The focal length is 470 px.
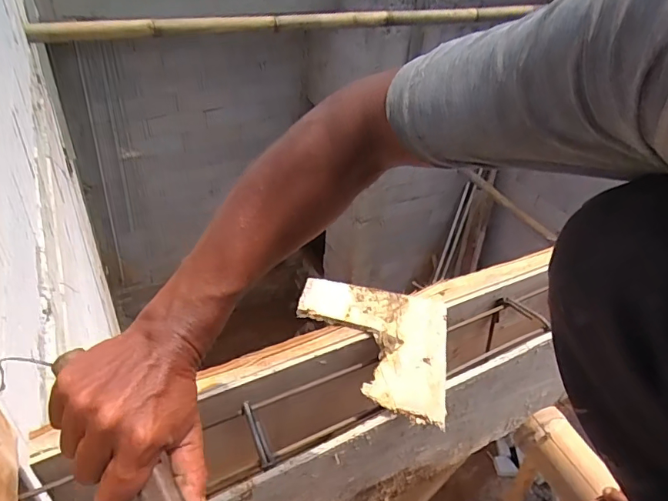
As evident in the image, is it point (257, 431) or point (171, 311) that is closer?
point (171, 311)

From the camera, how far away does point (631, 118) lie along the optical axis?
23.1 centimetres

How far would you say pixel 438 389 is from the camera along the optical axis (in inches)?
21.99

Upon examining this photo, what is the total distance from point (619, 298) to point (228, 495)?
0.388 m

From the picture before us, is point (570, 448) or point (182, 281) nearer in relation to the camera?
point (182, 281)

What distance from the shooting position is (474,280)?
2.403 feet

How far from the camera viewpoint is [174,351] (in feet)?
1.040

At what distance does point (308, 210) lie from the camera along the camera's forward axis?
35.8 centimetres

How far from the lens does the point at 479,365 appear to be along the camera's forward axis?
23.99 inches

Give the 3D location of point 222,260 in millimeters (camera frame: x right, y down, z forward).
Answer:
(-81, 7, 338)

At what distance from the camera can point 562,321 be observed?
1.051 ft

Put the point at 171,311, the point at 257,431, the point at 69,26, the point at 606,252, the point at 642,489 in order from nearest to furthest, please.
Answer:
the point at 606,252 → the point at 171,311 → the point at 642,489 → the point at 257,431 → the point at 69,26

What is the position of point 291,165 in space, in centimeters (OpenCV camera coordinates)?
(-3.1, -6.2, 34.2)

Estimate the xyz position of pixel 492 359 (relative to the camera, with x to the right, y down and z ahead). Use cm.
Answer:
(20.3, 14.0, 61.6)

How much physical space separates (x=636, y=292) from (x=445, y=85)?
16.5cm

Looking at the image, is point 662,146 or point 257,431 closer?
point 662,146

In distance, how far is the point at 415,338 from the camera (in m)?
0.618

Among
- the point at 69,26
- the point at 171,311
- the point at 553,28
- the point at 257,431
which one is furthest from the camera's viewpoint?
the point at 69,26

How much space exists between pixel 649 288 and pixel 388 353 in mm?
361

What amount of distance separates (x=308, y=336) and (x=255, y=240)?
0.994 ft

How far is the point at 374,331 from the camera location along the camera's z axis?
2.046 ft

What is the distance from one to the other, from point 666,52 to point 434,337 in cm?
46.0

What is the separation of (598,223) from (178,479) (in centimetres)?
30.9
